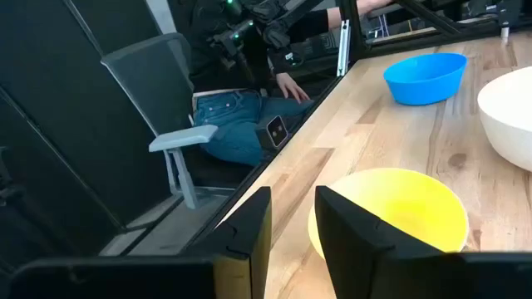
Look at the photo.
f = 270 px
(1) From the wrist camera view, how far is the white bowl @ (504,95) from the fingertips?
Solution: My estimate: 336 millimetres.
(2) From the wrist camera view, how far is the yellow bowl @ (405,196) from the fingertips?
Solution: My estimate: 187 millimetres.
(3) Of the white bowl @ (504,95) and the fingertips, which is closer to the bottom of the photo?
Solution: The fingertips are closer to the bottom edge than the white bowl @ (504,95).
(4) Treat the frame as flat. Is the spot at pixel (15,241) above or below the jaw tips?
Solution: The spot at pixel (15,241) appears below the jaw tips in the frame.
